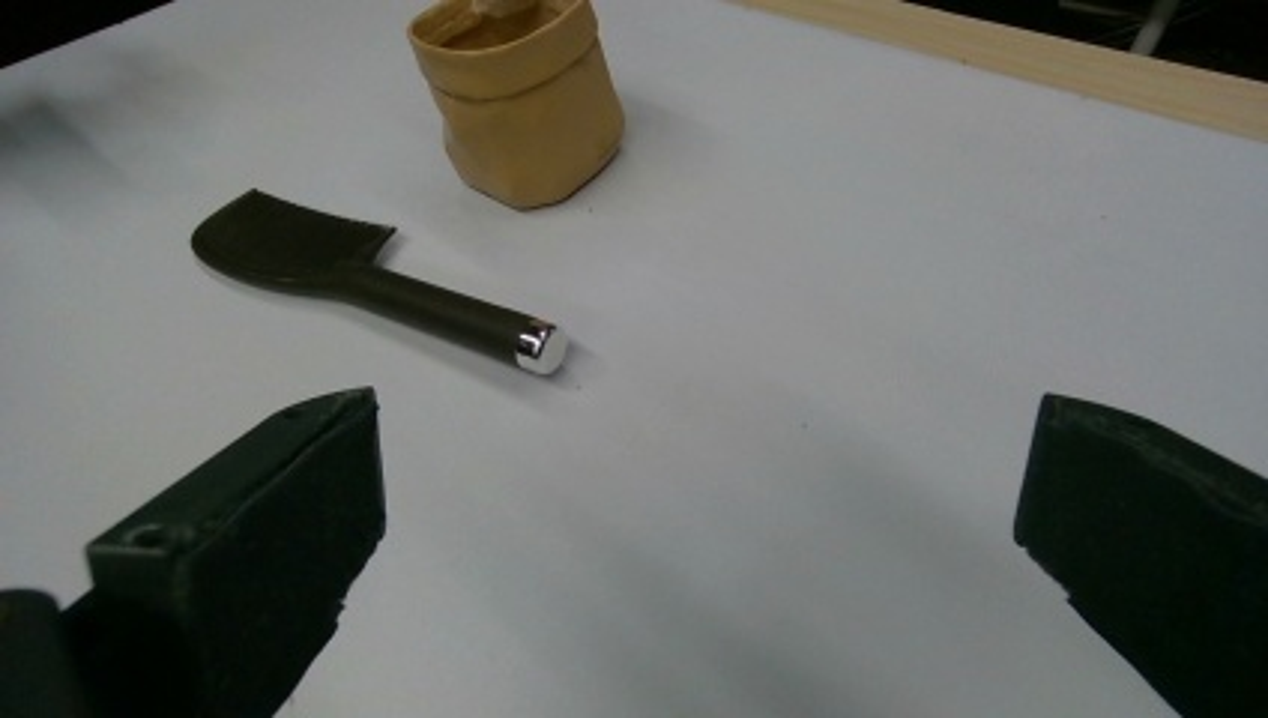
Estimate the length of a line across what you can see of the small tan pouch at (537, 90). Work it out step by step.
Real size ≈ 7.5 cm
Edges: (444, 116), (608, 71)
Apparent size = √((608 - 444)² + (116 - 71)²) = 170 px
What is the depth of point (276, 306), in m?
0.284
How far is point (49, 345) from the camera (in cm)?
28.6
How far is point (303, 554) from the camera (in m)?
0.071
